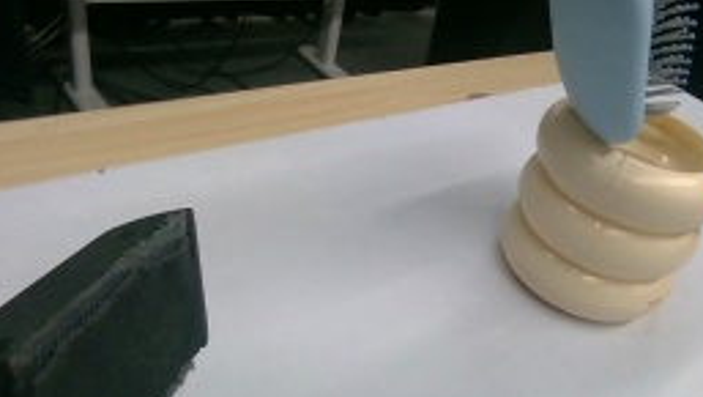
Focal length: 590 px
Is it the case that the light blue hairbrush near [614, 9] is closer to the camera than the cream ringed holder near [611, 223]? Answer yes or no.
yes

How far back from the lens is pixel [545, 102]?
55.0 cm

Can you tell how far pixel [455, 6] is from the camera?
170.1 cm

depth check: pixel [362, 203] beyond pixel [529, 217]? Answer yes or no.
yes

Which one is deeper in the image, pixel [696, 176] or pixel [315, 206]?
pixel [315, 206]

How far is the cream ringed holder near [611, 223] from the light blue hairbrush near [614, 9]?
11.0 cm

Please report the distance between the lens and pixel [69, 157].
38.2 cm

